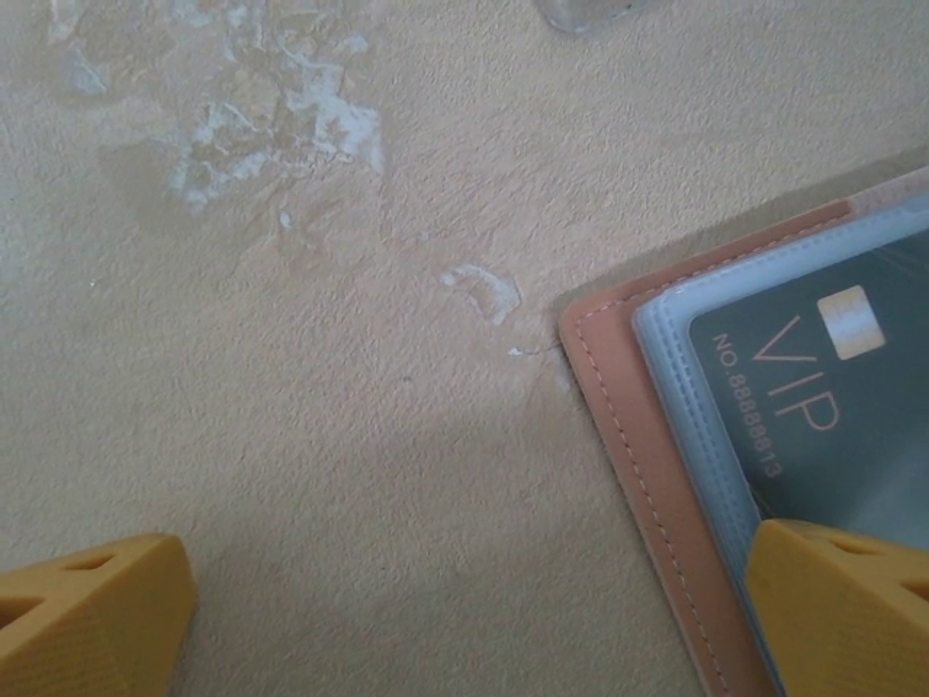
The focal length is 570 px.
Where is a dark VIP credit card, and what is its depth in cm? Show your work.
Position in the image: (815, 362)
Opposite edges: (805, 275), (885, 488)
Apparent size = sqrt((885 - 805)^2 + (488 - 275)^2) = 228 px
Physical size: about 3.8 cm
Depth = focal length * physical size / apparent size = 570 * 3.8 / 228 = 9.5 cm
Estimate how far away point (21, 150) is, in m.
0.109
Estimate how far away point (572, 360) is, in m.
0.107
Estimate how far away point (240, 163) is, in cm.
11.1
